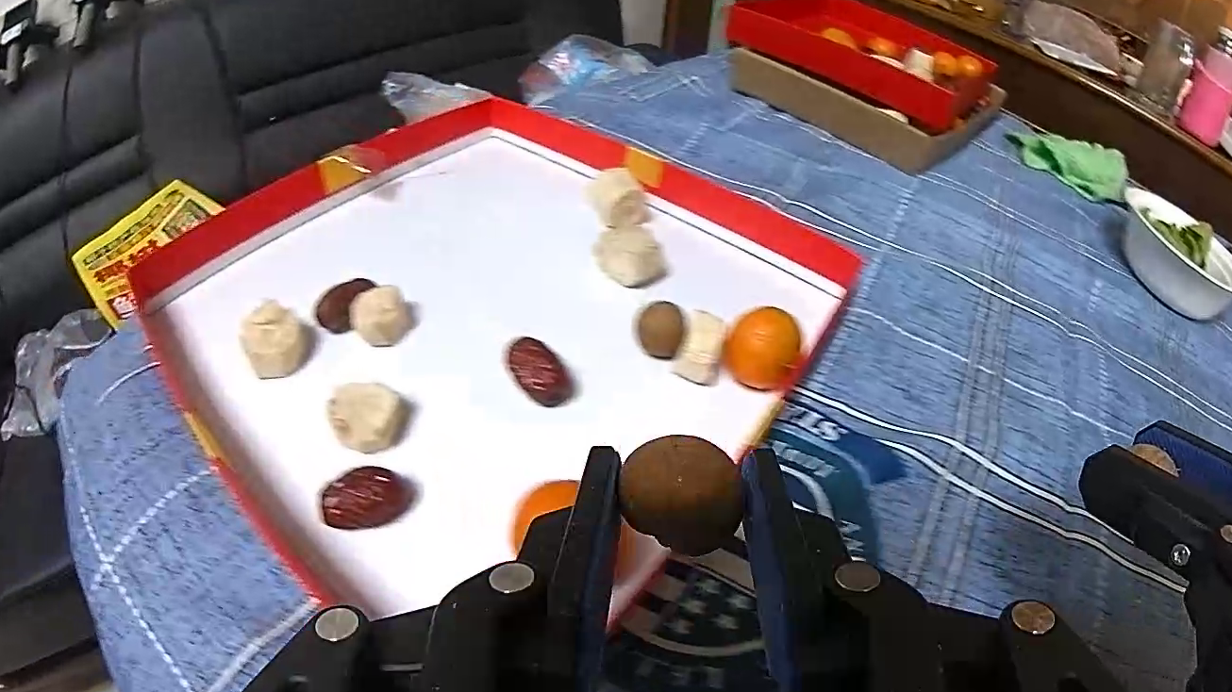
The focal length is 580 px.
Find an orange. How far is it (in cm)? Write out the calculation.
Location: (762, 350)
Opposite edges: (745, 386), (781, 309)
Size in pixels = sqrt((781 - 745)**2 + (386 - 309)**2) = 85 px
Physical size ~ 3.3 cm
Depth = focal length * physical size / size in pixels = 580 * 3.3 / 85 = 22.5 cm
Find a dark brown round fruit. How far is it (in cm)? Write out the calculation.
Location: (678, 486)
Opposite edges: (656, 538), (710, 442)
Size in pixels = sqrt((710 - 656)**2 + (538 - 442)**2) = 110 px
Physical size ~ 2.2 cm
Depth = focal length * physical size / size in pixels = 580 * 2.2 / 110 = 11.6 cm
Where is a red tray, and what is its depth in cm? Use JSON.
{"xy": [784, 26], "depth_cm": 47.1}
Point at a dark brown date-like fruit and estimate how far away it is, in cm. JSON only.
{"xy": [359, 499], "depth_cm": 15.6}
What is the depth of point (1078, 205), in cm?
45.4
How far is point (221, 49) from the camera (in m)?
0.705
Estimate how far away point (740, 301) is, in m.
0.277
